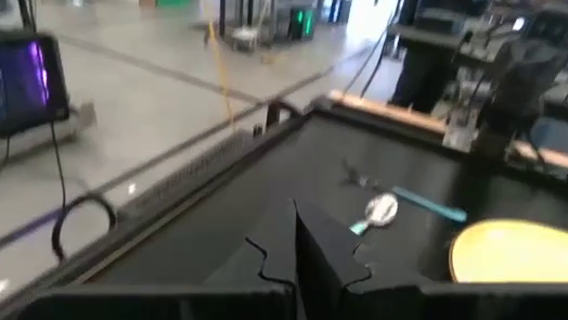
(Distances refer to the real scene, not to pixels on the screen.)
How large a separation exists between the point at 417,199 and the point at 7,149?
2.08 m

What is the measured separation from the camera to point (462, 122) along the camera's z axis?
0.80 m

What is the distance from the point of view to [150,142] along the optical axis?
223.6cm

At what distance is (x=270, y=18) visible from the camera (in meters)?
4.46

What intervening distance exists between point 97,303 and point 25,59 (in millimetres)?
2262

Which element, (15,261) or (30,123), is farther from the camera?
(30,123)

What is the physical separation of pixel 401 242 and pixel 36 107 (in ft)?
7.01

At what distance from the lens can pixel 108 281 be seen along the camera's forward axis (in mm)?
367

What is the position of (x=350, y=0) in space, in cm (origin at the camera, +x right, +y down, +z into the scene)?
(95.5, -231.1, 508.6)

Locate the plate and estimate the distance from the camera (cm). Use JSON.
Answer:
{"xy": [531, 254], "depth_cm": 46.8}

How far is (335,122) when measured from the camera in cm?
79.1

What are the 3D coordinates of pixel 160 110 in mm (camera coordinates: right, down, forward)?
(-963, -390, 2673)

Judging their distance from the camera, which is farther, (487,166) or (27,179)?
(27,179)

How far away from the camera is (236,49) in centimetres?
434.6

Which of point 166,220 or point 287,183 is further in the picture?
point 287,183

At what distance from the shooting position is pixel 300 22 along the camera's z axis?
15.810ft

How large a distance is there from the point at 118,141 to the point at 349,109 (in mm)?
1836

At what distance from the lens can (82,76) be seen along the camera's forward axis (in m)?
3.10
